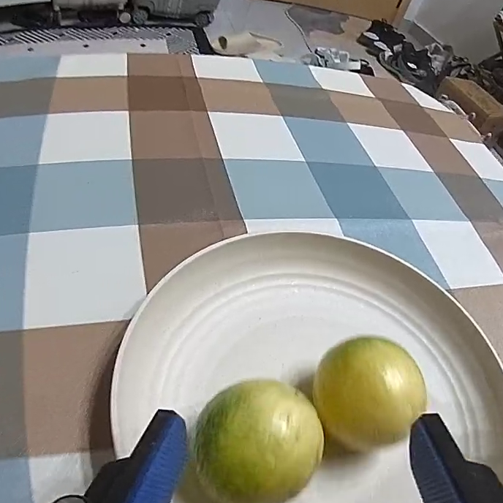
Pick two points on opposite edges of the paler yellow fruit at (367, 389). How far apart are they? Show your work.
Real size ≈ 4.6 cm
Edge pixels: (351, 339), (386, 444)
Apparent size = sqrt((386 - 351)^2 + (444 - 339)^2) = 111 px
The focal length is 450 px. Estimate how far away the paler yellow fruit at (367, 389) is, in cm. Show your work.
Depth = focal length * real size / apparent size = 450 * 4.6 / 111 = 18.6 cm
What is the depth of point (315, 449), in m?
0.153
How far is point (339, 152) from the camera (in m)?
0.354
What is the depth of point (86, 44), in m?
1.176
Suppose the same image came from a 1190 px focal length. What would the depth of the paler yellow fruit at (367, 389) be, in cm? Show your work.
Depth = focal length * real size / apparent size = 1190 * 4.6 / 111 = 49.3 cm
